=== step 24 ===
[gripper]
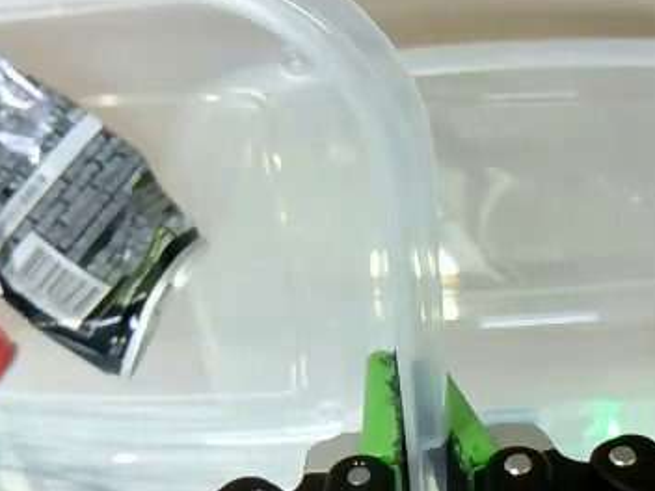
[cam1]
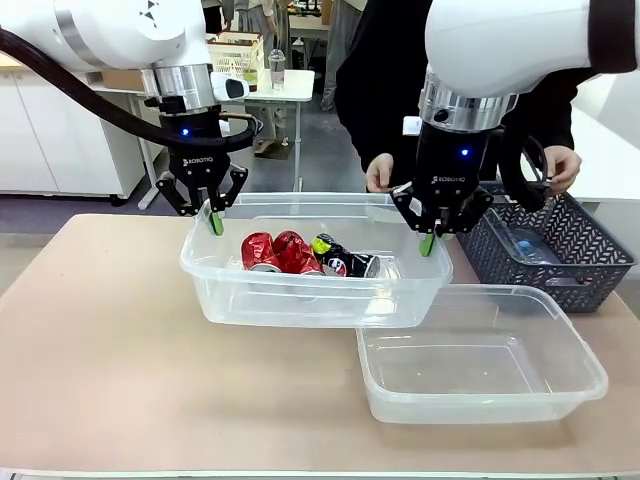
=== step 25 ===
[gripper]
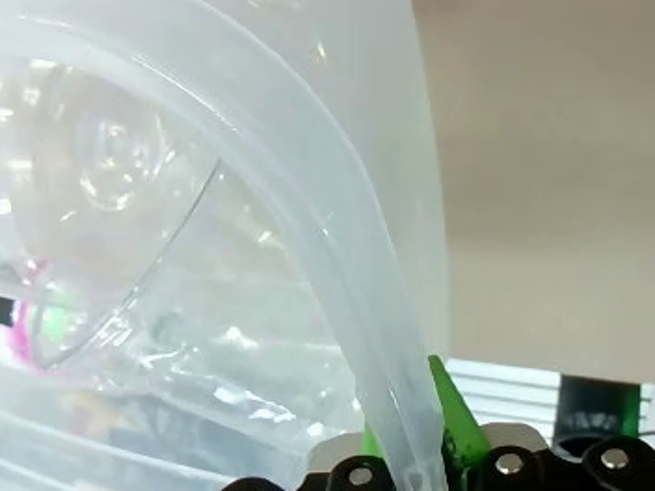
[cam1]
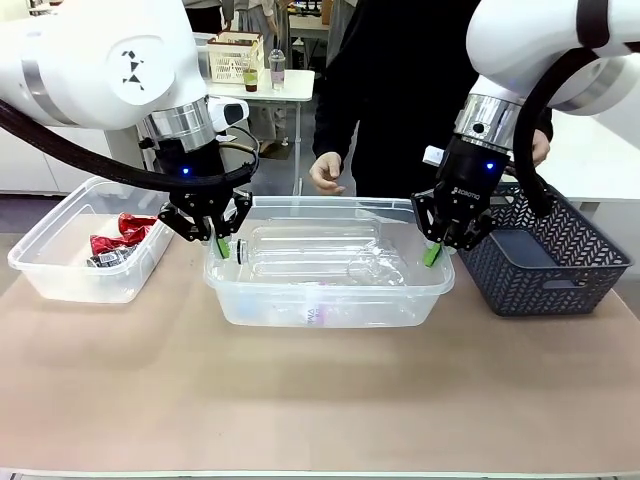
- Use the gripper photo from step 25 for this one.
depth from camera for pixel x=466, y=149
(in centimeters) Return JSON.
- {"answer_cm": 31.0}
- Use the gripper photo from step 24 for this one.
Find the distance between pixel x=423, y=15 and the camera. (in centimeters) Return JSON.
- {"answer_cm": 31.0}
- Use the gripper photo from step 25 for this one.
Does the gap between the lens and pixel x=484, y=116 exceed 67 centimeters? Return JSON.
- {"answer": false}
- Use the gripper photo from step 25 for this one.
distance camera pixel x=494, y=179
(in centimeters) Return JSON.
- {"answer_cm": 31.7}
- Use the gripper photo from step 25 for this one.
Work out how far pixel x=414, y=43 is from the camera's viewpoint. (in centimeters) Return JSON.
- {"answer_cm": 28.0}
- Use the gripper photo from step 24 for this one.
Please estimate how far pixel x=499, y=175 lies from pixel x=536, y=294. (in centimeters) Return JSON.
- {"answer_cm": 7.9}
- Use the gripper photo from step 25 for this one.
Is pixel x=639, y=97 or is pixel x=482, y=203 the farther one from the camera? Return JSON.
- {"answer": "pixel x=482, y=203"}
